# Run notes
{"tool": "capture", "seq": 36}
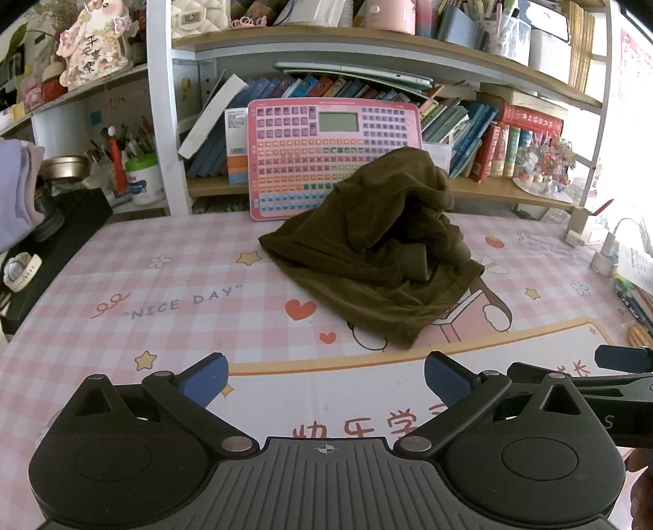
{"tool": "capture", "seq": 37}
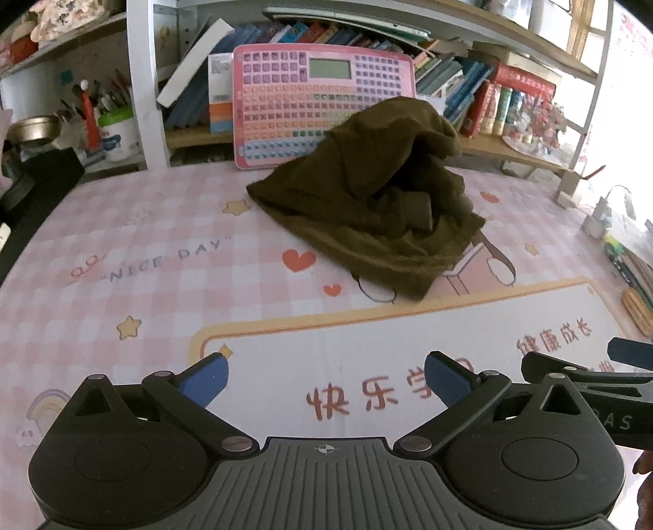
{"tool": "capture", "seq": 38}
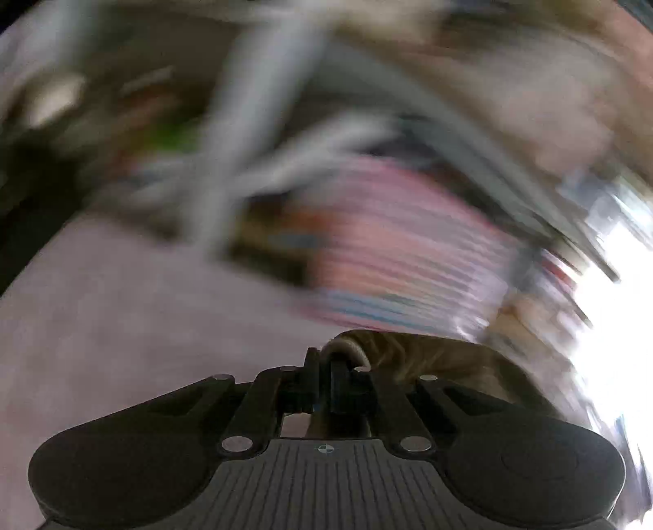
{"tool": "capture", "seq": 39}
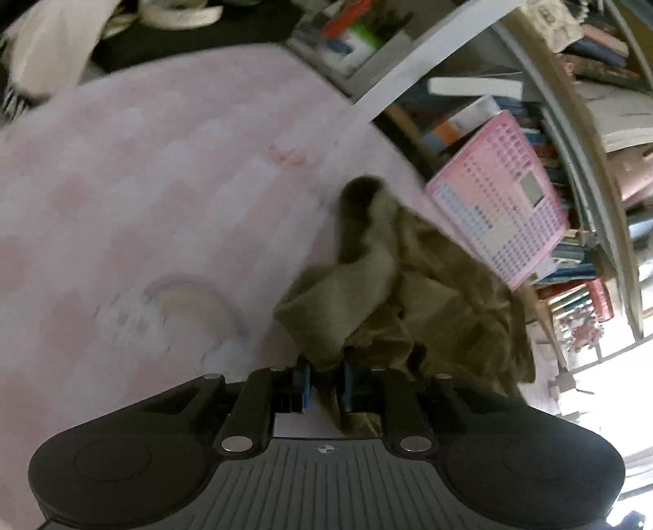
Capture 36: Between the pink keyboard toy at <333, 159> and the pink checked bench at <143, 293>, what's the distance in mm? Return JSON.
{"estimate_mm": 358}
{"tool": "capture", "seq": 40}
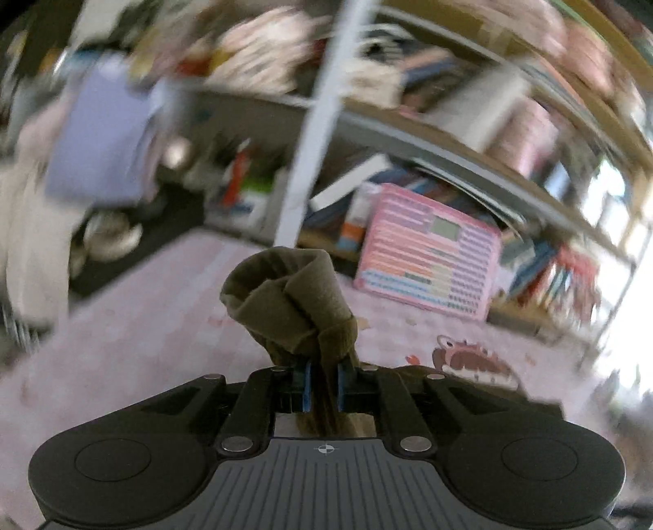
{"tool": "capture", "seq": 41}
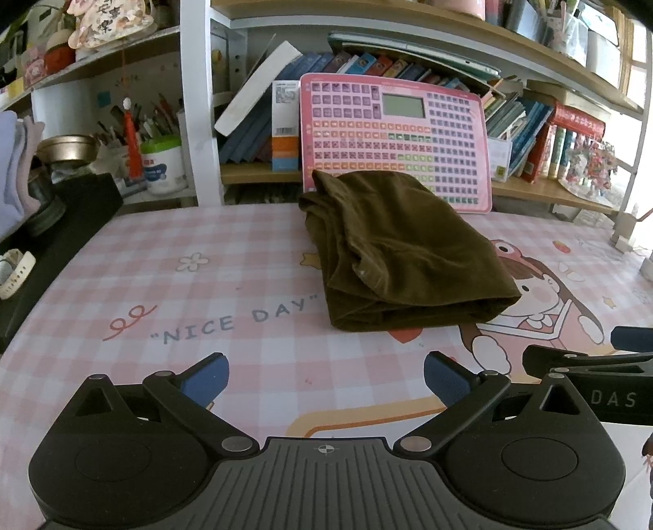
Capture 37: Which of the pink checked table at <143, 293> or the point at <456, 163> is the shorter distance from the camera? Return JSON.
{"estimate": "pink checked table at <143, 293>"}
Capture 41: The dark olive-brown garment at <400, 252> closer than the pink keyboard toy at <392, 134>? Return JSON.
{"estimate": true}
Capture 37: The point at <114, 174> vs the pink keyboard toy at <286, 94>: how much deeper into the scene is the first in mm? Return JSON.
{"estimate_mm": 63}
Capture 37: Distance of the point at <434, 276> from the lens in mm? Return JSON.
{"estimate_mm": 264}
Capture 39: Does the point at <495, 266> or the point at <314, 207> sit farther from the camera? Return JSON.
{"estimate": "point at <495, 266>"}
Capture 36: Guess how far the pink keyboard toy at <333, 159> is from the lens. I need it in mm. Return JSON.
{"estimate_mm": 482}
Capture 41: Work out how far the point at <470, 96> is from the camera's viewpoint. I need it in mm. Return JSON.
{"estimate_mm": 405}
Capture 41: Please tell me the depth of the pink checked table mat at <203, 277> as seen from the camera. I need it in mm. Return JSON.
{"estimate_mm": 297}
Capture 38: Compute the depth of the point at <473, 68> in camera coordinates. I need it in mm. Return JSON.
{"estimate_mm": 287}
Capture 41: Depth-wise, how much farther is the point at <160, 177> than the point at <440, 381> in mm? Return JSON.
{"estimate_mm": 334}
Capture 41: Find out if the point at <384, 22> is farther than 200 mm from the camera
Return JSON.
{"estimate": true}
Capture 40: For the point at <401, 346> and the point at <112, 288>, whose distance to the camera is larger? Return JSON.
{"estimate": "point at <401, 346>"}
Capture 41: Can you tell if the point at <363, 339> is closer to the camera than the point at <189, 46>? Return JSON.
{"estimate": true}
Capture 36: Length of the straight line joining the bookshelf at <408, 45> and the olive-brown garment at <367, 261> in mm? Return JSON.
{"estimate_mm": 412}
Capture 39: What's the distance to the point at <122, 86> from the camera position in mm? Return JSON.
{"estimate_mm": 218}
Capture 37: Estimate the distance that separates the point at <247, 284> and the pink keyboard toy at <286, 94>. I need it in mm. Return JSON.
{"estimate_mm": 319}
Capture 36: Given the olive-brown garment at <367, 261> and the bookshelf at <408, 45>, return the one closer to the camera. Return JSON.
{"estimate": "olive-brown garment"}
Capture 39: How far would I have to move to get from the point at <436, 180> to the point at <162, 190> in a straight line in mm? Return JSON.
{"estimate_mm": 406}
